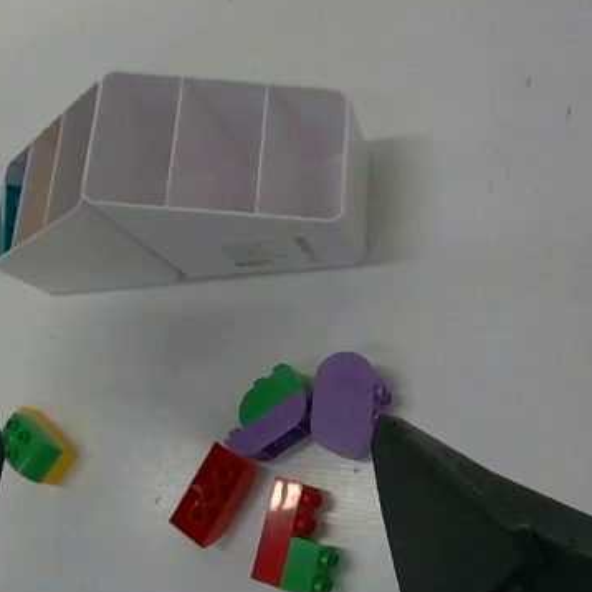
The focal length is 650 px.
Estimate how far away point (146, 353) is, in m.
0.512
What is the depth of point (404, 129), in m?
0.464
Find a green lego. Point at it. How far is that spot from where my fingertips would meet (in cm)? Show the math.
Where the fingertips would meet: at (184, 431), depth ~ 14.9 cm
Green lego: at (311, 559), depth ~ 38.0 cm
Ahead = object depth - fingertip depth = 38.0 - 14.9 = 23.1 cm
Right of the fingertips ~ 6.6 cm
Down from the fingertips ~ 10.5 cm
Total distance = sqrt(ahead**2 + right**2 + down**2) = sqrt(23.1**2 + 6.6**2 + 10.5**2) = 26.2 cm
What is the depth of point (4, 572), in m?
0.515
